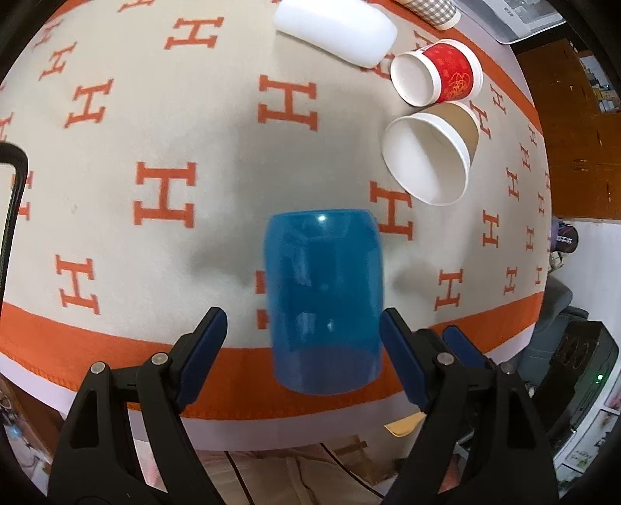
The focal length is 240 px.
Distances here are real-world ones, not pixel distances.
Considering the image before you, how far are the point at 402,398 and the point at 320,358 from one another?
0.622 ft

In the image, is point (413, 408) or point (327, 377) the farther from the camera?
point (413, 408)

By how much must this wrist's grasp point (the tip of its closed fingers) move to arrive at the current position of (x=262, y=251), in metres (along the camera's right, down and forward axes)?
(-0.029, -0.030, 0.036)

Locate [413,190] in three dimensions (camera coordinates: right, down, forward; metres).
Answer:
(0.095, -0.047, 0.188)

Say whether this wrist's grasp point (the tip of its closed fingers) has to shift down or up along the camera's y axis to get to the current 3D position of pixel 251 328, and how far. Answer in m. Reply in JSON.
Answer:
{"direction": "down", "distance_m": 0.028}

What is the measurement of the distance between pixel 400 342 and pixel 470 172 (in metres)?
0.243

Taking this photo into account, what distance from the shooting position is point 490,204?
0.241m

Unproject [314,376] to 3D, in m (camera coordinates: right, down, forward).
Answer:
(0.006, 0.076, 0.123)

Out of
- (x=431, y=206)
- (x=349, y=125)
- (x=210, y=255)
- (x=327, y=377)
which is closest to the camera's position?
(x=327, y=377)

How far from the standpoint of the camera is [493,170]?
0.242m

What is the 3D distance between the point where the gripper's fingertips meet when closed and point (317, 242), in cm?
3.8

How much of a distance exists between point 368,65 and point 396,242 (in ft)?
0.525

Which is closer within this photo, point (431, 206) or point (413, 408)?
point (431, 206)

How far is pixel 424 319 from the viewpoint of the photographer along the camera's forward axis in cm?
21.7

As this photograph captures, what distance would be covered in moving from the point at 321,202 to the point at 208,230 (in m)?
0.084

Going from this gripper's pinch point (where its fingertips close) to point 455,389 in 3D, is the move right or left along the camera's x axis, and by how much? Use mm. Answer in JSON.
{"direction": "right", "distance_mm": 50}

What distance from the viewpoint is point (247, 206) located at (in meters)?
0.162

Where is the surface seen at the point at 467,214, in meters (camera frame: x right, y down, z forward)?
(0.187, -0.035, 0.226)

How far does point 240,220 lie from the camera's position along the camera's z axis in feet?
0.528

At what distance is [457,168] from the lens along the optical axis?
13.8cm

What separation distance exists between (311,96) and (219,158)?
0.089 metres

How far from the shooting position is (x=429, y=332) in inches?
5.04

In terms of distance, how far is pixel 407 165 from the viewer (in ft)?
0.586

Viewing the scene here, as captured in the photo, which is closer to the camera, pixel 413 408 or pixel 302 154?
pixel 302 154

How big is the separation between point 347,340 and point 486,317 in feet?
0.913

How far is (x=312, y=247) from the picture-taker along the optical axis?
12.0cm

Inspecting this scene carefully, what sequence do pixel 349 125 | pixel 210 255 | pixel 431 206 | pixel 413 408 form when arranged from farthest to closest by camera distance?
pixel 413 408 > pixel 431 206 > pixel 349 125 > pixel 210 255
